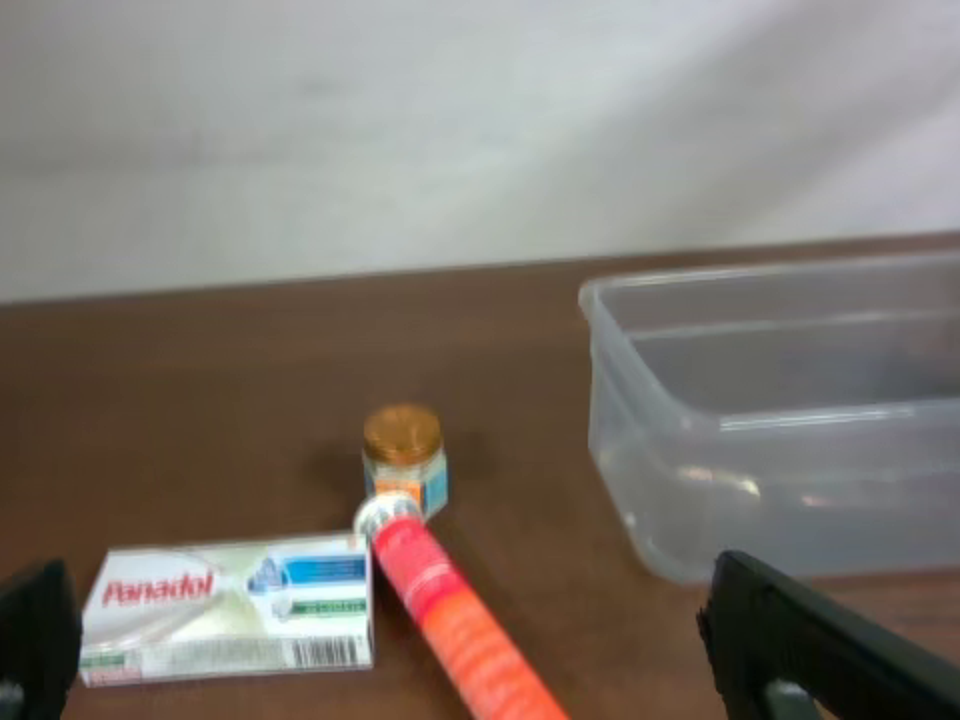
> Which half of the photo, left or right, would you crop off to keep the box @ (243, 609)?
right
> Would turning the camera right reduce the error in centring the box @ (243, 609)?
no
